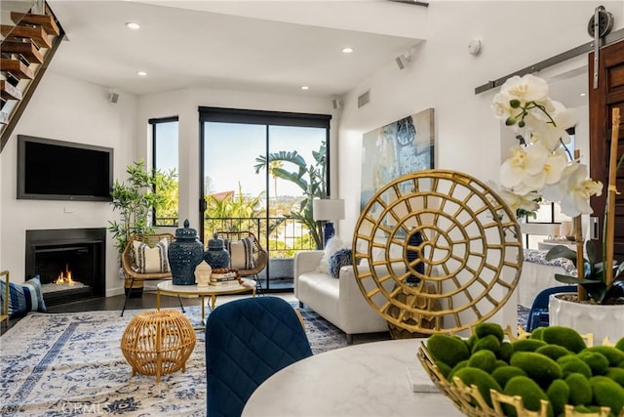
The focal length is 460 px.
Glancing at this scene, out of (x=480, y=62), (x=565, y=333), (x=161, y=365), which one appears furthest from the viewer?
(x=480, y=62)

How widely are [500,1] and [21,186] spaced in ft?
16.6

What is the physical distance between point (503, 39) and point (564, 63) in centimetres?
62

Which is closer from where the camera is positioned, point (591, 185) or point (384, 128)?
point (591, 185)

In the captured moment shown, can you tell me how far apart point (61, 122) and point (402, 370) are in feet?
18.6

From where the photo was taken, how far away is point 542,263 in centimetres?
484

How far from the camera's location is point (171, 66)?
16.9 feet

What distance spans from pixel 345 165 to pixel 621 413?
5.79 meters

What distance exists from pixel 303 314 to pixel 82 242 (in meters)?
2.99

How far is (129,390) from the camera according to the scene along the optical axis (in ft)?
9.05

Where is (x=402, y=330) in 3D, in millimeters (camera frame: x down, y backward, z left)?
(939, -3551, -695)

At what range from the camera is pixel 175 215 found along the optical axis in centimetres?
629

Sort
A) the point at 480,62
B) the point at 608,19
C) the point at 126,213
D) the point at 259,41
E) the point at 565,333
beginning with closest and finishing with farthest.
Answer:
1. the point at 565,333
2. the point at 608,19
3. the point at 480,62
4. the point at 259,41
5. the point at 126,213

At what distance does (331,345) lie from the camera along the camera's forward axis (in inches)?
144

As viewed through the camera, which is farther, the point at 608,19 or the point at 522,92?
the point at 608,19

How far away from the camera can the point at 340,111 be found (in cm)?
657

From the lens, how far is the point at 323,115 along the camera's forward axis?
6547 mm

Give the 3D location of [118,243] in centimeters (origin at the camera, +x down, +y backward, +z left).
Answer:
(46, -604, 254)

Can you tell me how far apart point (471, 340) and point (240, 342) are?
0.81 meters

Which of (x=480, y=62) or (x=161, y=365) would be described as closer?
(x=161, y=365)

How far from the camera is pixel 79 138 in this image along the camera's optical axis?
5.73 metres

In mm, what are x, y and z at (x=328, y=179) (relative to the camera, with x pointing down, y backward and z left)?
(-418, -6590, -230)

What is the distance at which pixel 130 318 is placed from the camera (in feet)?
15.3
